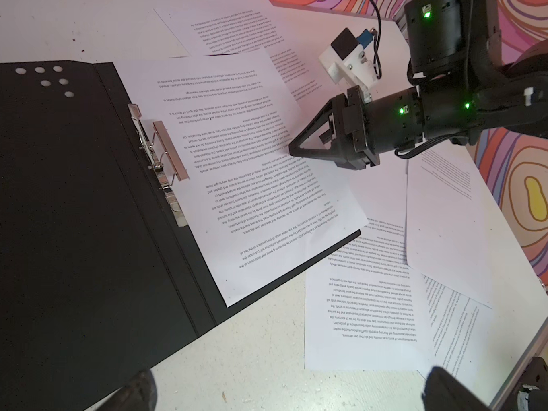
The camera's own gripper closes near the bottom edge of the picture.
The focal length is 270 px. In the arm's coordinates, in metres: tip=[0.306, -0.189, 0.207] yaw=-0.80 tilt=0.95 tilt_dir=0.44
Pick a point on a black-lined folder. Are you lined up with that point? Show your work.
Black-lined folder: pixel (58, 286)
Where the gripper would land if it went straight down: (199, 368)
Gap right in the image ≈ -0.123 m
Gap up in the image ≈ 0.061 m
Image right, in the arm's axes = (cos(yaw), sin(yaw)) = (cos(-0.80), sin(-0.80)) = (0.697, -0.717)
Image up, in the arm's axes = (-sin(yaw), cos(yaw)) = (0.717, 0.697)
Move = gap right * image right + gap up * image up = -0.123 * (0.697, -0.717) + 0.061 * (0.717, 0.697) = (-0.042, 0.131) m
Goal = tip + move = (0.306, -0.189) + (-0.042, 0.131) = (0.264, -0.058) m
Distance to move = sqrt((-0.042)^2 + 0.131^2) = 0.138 m
Lined up (within 0.02 m)? 0.138 >= 0.02, so no
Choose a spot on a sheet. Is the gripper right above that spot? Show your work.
Sheet: pixel (268, 205)
Where the gripper would land if it went straight down: (199, 368)
Gap right in the image ≈ 0.062 m
Gap up in the image ≈ 0.174 m
Image right, in the arm's axes = (cos(yaw), sin(yaw)) = (cos(-0.80), sin(-0.80)) = (0.697, -0.717)
Image up, in the arm's axes = (-sin(yaw), cos(yaw)) = (0.717, 0.697)
Move = gap right * image right + gap up * image up = 0.062 * (0.697, -0.717) + 0.174 * (0.717, 0.697) = (0.168, 0.077) m
Goal = tip + move = (0.306, -0.189) + (0.168, 0.077) = (0.474, -0.112) m
Distance to move = sqrt(0.168^2 + 0.077^2) = 0.185 m
Lined up (within 0.02 m)? 0.185 >= 0.02, so no
